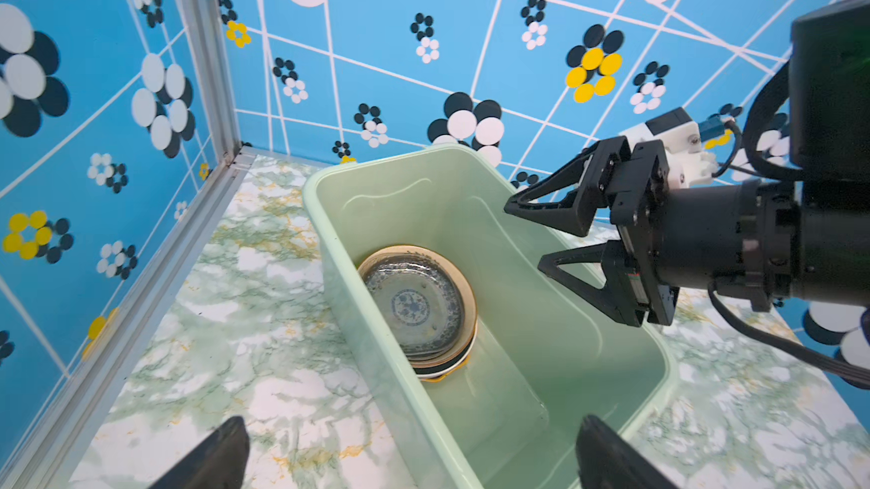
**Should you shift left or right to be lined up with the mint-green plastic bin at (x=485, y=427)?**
Right.

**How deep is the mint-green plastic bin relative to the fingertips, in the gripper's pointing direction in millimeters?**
223 mm.

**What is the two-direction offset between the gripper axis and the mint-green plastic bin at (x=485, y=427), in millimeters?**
102 mm to the right; 304 mm down.

